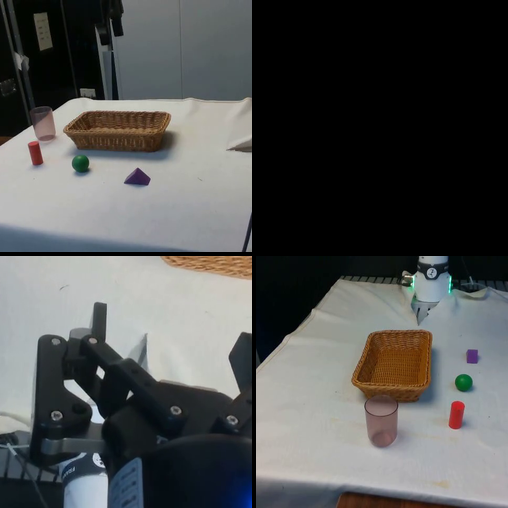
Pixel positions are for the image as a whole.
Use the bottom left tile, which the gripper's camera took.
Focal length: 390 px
* **depth at the spot at pixel [60, 312]:** 61 centimeters
* **point-to-point distance the spot at pixel [209, 320]–the spot at pixel [183, 361]:** 9 centimeters
* **the spot at pixel [209, 320] distance from lens:** 64 centimeters
* **depth of the spot at pixel [12, 387]:** 72 centimeters
* **nearer the camera, the spot at pixel [183, 361] or the spot at pixel [1, 306]:** the spot at pixel [1, 306]
* **closer one (the spot at pixel [30, 352], the spot at pixel [94, 281]):** the spot at pixel [94, 281]
